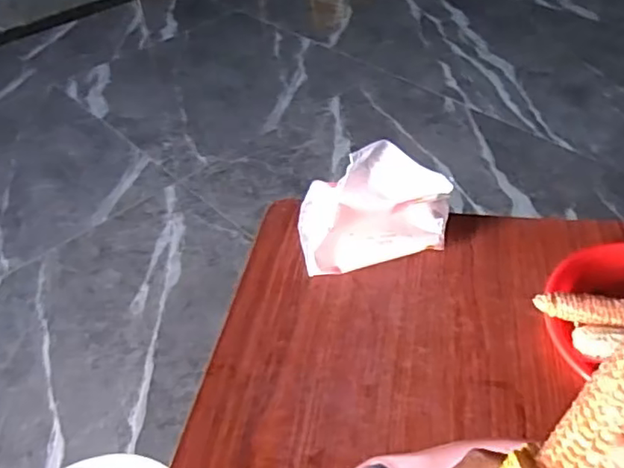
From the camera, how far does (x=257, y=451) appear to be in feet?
1.748

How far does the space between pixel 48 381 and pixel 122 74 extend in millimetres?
1281

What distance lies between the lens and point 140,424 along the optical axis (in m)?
1.068

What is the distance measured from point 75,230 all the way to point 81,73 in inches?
34.38

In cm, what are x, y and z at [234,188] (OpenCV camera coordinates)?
(-20.1, -12.1, 156.4)

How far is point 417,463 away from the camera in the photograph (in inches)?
16.17

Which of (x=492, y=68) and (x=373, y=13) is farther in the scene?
(x=373, y=13)

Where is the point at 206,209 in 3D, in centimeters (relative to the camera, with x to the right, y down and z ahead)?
(-26.0, -6.3, 147.9)

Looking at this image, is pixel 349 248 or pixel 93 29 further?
pixel 93 29

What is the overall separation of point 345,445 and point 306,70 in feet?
5.608

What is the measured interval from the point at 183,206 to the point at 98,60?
0.953 metres

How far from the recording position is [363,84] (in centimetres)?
197.0

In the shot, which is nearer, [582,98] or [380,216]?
[380,216]

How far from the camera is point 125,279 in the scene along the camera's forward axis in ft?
4.291

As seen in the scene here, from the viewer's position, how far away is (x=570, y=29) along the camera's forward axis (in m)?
2.344

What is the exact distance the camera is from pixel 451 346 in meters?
0.593

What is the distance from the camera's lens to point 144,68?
2117 mm

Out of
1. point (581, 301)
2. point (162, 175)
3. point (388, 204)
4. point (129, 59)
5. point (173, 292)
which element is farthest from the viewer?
point (129, 59)

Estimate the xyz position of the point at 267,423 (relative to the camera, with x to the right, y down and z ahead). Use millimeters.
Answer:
(-39, 170, 551)

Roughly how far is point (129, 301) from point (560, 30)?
6.555 ft

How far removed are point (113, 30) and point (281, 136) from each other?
0.998 m

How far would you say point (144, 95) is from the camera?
1938 mm

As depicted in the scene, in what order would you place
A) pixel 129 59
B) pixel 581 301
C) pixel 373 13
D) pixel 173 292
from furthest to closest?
pixel 373 13 → pixel 129 59 → pixel 173 292 → pixel 581 301
